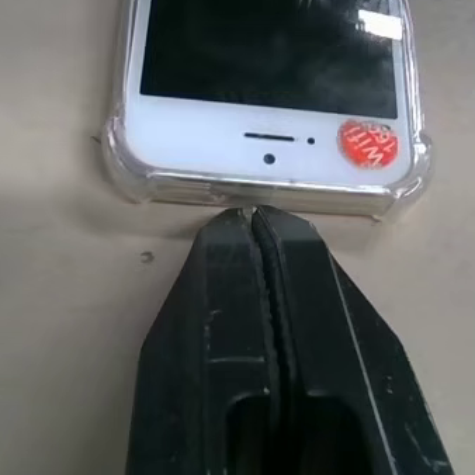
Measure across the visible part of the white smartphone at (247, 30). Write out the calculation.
Real size ≈ 5.6 cm
Edges: (128, 30), (408, 30)
Size in pixels = 408 − 128 = 280 px
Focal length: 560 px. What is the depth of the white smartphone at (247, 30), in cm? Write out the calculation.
Distance = focal length × real size / size in pixels = 560 × 5.6 / 280 = 11.2 cm
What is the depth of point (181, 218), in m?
0.104
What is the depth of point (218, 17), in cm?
10.8
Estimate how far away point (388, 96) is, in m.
0.106
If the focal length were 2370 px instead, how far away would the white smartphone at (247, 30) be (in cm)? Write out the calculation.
Distance = focal length × real size / size in pixels = 2370 × 5.6 / 280 = 47.4 cm
